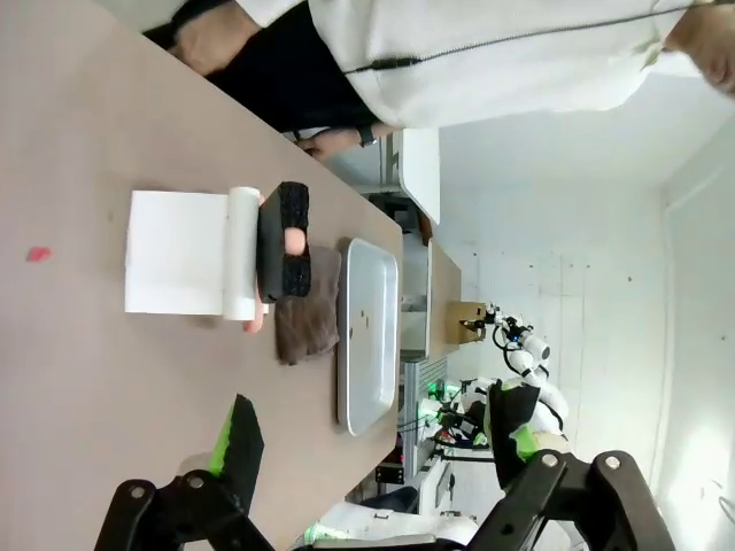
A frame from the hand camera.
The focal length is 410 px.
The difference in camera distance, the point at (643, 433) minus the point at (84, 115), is 10 ft.
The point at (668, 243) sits 11 ft from the camera.
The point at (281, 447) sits 2 ft from the camera.
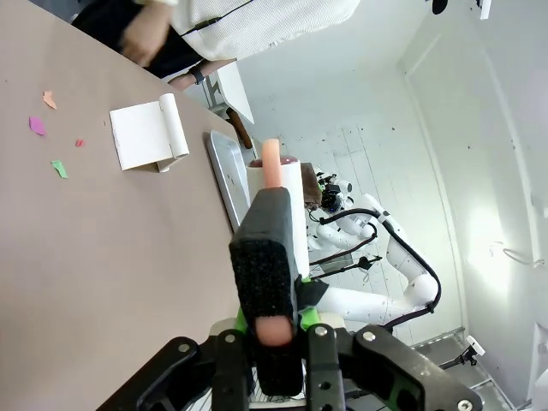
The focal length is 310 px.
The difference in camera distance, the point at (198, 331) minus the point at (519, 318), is -6 ft.
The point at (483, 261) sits 10 ft from the camera.
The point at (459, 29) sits 7 ft from the camera.
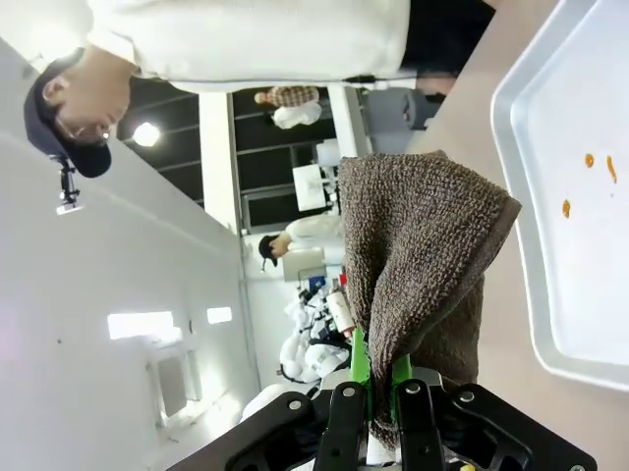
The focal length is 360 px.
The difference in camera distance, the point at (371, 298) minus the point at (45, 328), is -5 ft.
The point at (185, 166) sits 17 ft from the camera.
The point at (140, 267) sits 9 ft from the camera.
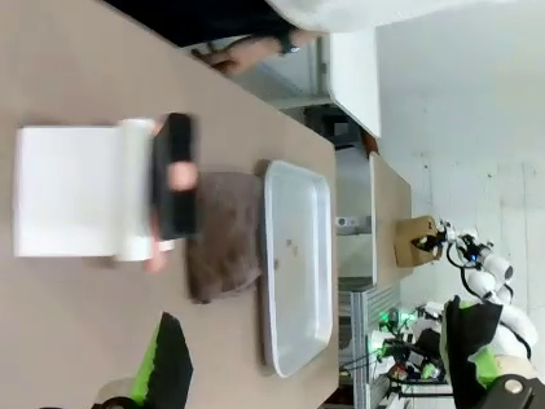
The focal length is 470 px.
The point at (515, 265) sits 12 ft from the camera.
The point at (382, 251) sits 7 ft from the camera.
